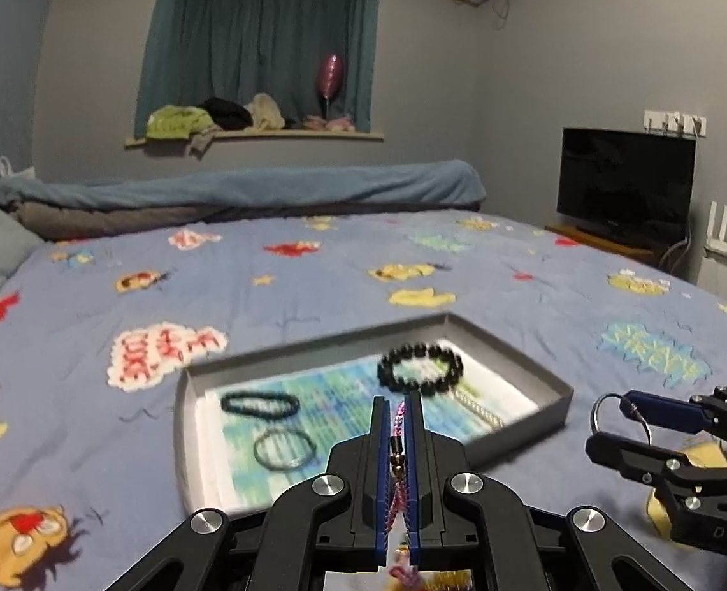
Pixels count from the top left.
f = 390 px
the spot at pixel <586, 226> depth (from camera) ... 162 centimetres
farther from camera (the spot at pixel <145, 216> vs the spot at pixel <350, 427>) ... the spot at pixel <145, 216>
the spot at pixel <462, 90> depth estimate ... 247 centimetres
